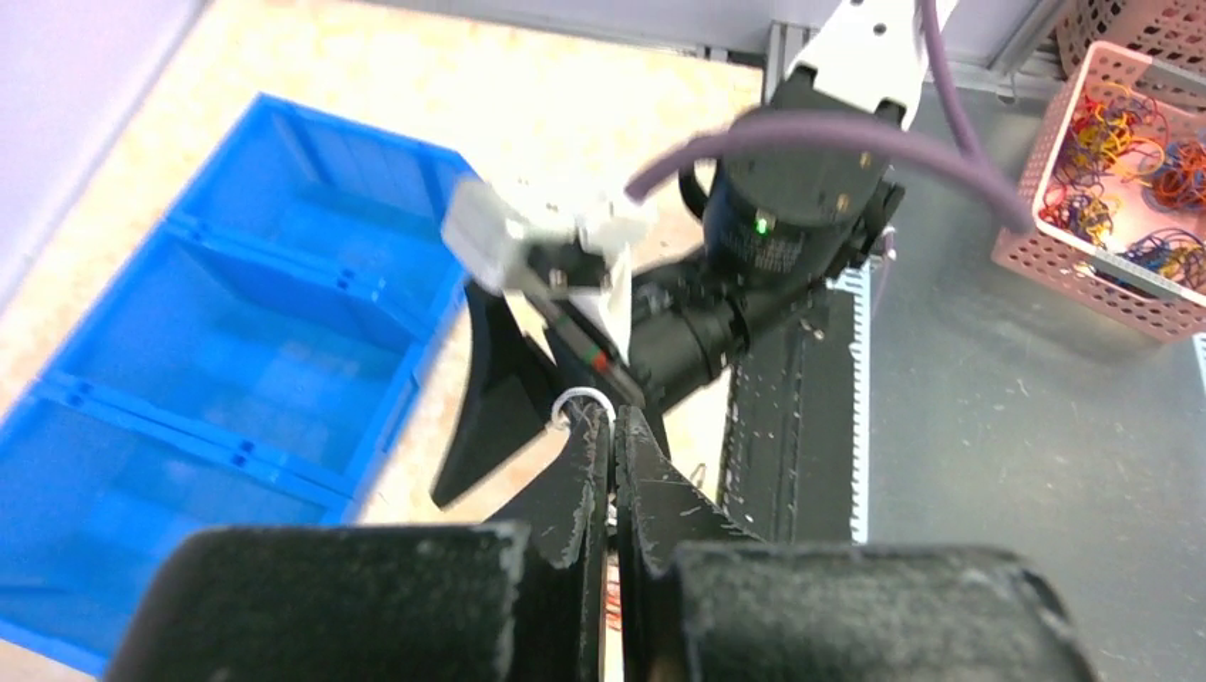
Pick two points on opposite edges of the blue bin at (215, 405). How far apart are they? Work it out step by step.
Real size ≈ 25.8 cm
Edge pixels: (102, 297), (362, 500)
Size in pixels = √((362 − 102)² + (500 − 297)²) = 330 px
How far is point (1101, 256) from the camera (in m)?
0.57
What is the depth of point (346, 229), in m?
0.64
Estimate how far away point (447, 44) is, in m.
0.76
